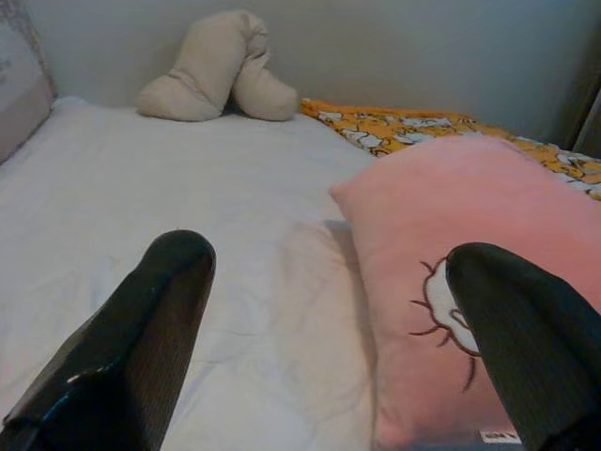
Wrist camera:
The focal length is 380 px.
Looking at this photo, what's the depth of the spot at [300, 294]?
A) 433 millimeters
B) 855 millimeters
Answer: A) 433 millimeters
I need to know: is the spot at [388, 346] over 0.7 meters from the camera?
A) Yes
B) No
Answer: B) No
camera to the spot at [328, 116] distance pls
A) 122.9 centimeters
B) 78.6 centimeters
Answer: A) 122.9 centimeters
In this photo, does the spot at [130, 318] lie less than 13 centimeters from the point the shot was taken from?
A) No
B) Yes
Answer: B) Yes
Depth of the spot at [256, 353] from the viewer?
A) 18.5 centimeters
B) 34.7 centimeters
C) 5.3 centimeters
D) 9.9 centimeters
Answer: B) 34.7 centimeters
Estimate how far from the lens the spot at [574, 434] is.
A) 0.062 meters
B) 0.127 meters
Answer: A) 0.062 meters
